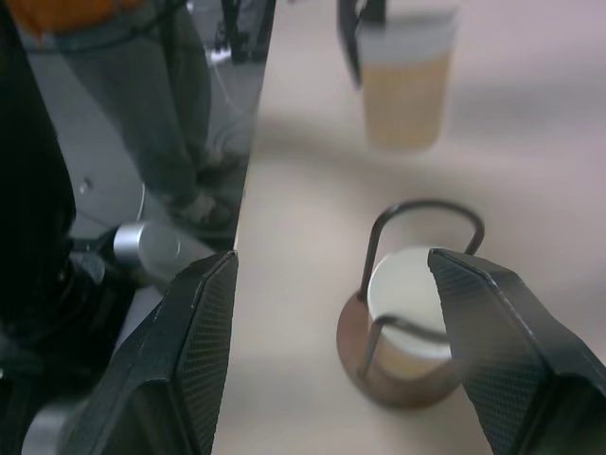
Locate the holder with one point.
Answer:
(397,383)

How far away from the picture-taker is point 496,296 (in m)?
0.071

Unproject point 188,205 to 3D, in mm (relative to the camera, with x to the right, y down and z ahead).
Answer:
(-362, -75, 1240)

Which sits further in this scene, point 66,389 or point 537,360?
point 66,389

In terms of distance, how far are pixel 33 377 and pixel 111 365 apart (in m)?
0.386

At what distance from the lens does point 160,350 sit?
2.41 inches

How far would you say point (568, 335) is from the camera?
0.206 feet

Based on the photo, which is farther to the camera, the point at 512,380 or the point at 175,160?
the point at 175,160

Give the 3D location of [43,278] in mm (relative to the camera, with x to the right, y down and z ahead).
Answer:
(-227, 45, 330)

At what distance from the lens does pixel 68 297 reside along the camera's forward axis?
36.3 cm

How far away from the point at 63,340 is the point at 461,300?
1.295ft

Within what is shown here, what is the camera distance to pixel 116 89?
2.802 ft

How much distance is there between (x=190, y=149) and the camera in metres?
1.210

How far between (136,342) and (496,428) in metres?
0.068

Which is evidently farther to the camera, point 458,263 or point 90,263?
point 90,263

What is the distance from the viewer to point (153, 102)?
92.3cm

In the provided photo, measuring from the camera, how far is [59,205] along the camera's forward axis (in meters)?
0.332

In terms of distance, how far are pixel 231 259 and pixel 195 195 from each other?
3.921ft
